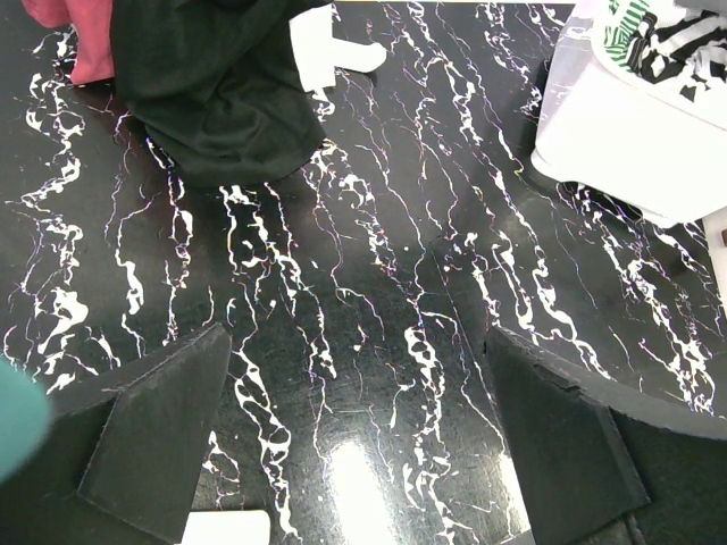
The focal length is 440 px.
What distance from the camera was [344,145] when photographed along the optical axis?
52.3 centimetres

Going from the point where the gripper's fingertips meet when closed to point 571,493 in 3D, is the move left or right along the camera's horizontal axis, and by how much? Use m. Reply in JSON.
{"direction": "right", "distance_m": 0.044}

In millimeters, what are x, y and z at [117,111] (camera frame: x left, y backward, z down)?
(268, -475, -179)

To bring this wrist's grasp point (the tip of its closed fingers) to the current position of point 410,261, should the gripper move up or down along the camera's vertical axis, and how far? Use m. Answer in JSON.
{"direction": "up", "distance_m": 0.035}

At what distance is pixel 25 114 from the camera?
1.474 feet

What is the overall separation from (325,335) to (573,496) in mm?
339

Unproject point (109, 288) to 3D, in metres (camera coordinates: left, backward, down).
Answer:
(0.229, -0.393, 0.011)

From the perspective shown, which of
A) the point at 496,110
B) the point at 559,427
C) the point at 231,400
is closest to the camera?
the point at 559,427

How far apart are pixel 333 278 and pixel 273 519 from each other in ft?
0.715

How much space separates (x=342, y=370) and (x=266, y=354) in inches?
2.78

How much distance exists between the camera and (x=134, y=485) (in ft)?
0.287

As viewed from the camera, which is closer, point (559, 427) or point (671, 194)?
point (559, 427)

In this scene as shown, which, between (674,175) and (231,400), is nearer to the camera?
(231,400)

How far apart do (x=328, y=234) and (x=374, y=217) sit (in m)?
0.057

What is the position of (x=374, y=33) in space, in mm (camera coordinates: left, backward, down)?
(-13, -625, -346)

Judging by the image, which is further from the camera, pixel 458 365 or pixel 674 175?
pixel 674 175

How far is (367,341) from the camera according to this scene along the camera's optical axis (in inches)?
16.75

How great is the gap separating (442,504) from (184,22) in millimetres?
472

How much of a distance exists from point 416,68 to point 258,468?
21.06 inches

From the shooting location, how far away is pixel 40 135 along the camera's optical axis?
1.453ft

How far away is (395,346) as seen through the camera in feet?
1.408

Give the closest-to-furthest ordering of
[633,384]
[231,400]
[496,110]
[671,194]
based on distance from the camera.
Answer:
1. [231,400]
2. [633,384]
3. [671,194]
4. [496,110]

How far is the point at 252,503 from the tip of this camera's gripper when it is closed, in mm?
269

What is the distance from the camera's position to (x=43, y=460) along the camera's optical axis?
0.204 ft

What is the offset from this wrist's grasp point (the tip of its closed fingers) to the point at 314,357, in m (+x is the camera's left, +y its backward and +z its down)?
(0.045, -0.259, 0.055)

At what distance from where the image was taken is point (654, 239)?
570 mm

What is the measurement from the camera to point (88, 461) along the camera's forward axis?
72mm
